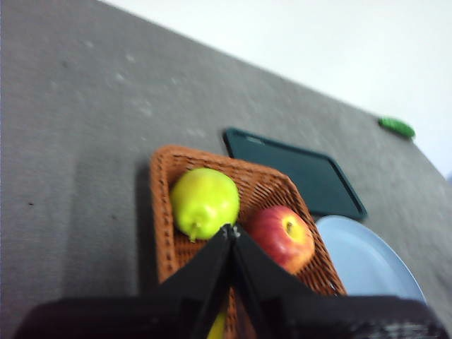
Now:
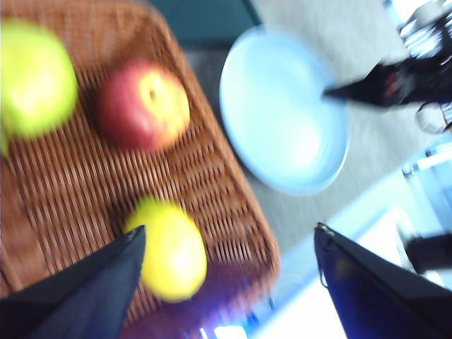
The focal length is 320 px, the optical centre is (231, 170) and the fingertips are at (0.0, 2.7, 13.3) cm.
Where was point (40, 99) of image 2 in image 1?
[221, 212]
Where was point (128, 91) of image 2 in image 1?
[274, 220]
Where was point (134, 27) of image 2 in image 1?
[275, 184]
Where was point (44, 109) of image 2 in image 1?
[222, 220]
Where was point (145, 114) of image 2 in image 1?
[284, 238]
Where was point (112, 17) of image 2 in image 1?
[262, 175]
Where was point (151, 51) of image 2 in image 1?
[285, 201]
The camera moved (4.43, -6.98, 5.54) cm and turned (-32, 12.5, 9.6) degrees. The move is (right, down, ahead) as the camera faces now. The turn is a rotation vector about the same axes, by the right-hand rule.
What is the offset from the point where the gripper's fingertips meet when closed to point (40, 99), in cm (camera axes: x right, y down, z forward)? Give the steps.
Match in image 1: (221, 212)
Lens distortion: small
Without the rotation = (221, 212) rotated by (32, -12.5, -9.6) degrees = (135, 30)
Parallax in x = 135 - 40 = 95 px
Pixels from centre = 135 - 231 = -96 px
Depth = (focal length * move right - pixels from centre * move ahead) / parallax = (320 * 4.43 - (-96) * 5.54) / 95 = (1417.6 - (-531.84)) / 95 = 1949.44 / 95 = 20.5 cm
Right of the camera = (x - centre x) * depth / focal length = (40 - 231) * 20.5 / 320 = -12.2 cm
Down from the camera = (y - centre y) * depth / focal length = (99 - 170) * 20.5 / 320 = -4.5 cm
From the fingertips = (right, down, depth) - fingertips = (-12.2, -4.5, 20.5) - (0.0, 2.7, 13.3) = (-12.2, -7.2, 7.2) cm
Would the fingertips close on that exact spot? no
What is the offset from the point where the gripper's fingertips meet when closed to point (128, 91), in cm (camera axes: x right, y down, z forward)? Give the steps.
Match in image 1: (274, 220)
Lens distortion: small
Without the rotation = (274, 220) rotated by (32, -12.5, -9.6) degrees = (195, 31)
Parallax in x = 195 - 128 = 67 px
Pixels from centre = 195 - 231 = -36 px
Depth = (focal length * move right - pixels from centre * move ahead) / parallax = (320 * 4.43 - (-36) * 5.54) / 67 = (1417.6 - (-199.44)) / 67 = 1617.04 / 67 = 24.1 cm
Right of the camera = (x - centre x) * depth / focal length = (128 - 231) * 24.1 / 320 = -7.8 cm
Down from the camera = (y - centre y) * depth / focal length = (91 - 170) * 24.1 / 320 = -5.9 cm
From the fingertips = (right, down, depth) - fingertips = (-7.8, -5.9, 24.1) - (0.0, 2.7, 13.3) = (-7.8, -8.6, 10.8) cm
Would the fingertips close on that exact spot? no
